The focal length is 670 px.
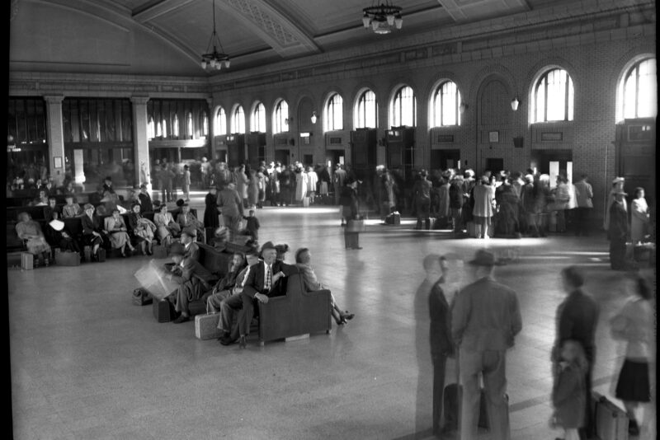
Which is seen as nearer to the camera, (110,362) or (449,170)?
(110,362)

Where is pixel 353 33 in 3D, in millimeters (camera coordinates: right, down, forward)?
(852, -6768, 24359)

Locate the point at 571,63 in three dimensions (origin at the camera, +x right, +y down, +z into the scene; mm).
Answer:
(6195, -4013, 17266)

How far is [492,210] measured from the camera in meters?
15.7

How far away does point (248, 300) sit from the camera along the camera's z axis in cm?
790

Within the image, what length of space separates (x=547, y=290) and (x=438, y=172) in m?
9.37

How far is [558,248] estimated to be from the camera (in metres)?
13.5

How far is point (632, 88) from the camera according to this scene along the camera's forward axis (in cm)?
1593

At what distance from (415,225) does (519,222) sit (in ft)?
9.48

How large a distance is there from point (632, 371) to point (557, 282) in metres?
6.94

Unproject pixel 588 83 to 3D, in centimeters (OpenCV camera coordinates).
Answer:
(647, -342, 1683)

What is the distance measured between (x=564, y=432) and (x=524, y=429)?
80cm

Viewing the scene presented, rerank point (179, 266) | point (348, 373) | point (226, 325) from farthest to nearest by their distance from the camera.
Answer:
point (179, 266), point (226, 325), point (348, 373)

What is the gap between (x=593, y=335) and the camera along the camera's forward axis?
4.22 meters

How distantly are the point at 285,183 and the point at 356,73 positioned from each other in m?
4.92

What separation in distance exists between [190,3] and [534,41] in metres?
15.7

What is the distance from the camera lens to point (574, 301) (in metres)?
4.15

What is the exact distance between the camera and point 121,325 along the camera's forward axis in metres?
8.99

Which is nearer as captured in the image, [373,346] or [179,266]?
[373,346]

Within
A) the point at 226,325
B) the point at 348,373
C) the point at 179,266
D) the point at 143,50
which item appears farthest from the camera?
the point at 143,50

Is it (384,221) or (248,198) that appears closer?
(384,221)

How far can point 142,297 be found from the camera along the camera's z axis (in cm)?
1002

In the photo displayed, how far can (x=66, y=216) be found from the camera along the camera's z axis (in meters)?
15.0
